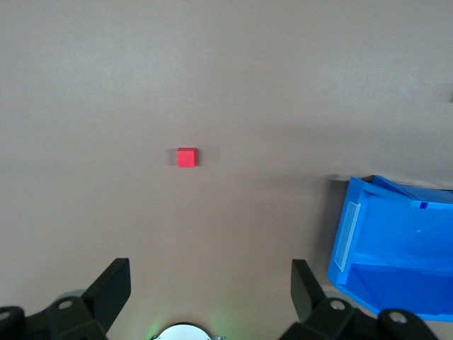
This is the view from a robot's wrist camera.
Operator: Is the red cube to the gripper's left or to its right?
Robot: left
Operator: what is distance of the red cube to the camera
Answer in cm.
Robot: 54.6
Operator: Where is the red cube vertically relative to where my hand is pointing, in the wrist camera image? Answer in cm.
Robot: 6.3 up
